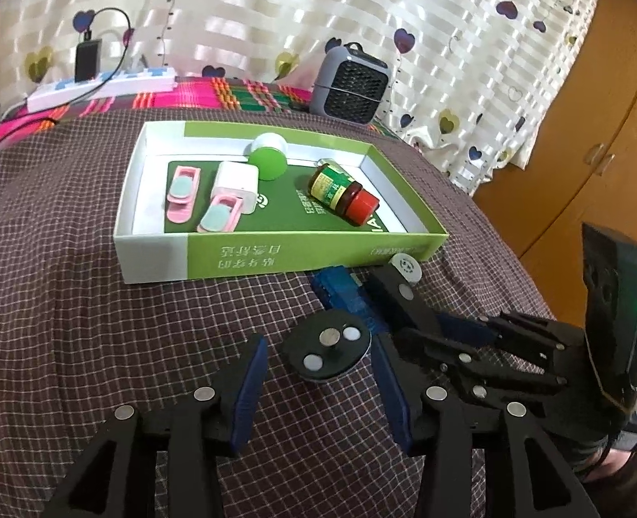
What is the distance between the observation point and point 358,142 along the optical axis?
0.285m

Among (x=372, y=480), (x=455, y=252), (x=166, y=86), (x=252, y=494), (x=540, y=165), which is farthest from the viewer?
(x=540, y=165)

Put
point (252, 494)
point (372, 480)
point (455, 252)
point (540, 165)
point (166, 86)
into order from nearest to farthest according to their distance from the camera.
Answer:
point (252, 494) < point (372, 480) < point (455, 252) < point (166, 86) < point (540, 165)

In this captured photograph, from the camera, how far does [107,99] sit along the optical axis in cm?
26.2

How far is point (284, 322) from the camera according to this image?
0.500 feet

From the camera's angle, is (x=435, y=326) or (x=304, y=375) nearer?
(x=304, y=375)

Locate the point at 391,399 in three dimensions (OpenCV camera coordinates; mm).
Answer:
(24, 46, 82)

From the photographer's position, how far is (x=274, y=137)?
0.222m

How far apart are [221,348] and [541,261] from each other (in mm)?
1060

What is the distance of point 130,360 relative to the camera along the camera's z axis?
104mm

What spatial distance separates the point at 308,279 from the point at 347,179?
0.305 ft

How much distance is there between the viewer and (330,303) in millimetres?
162

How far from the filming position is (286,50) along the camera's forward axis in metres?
0.426

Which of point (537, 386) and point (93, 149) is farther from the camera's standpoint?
point (93, 149)

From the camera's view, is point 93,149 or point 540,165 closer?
point 93,149

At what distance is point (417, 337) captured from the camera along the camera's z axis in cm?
15.3

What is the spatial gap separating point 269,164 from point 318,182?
0.044m

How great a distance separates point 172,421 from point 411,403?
69 millimetres

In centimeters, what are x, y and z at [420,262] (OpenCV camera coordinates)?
(9.1, 0.3, 23.8)

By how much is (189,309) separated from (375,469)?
12.9 cm

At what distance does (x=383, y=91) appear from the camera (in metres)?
0.385

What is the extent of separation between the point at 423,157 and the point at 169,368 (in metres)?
0.513

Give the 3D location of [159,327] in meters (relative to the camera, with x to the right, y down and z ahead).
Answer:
(-0.081, 0.034, 0.122)
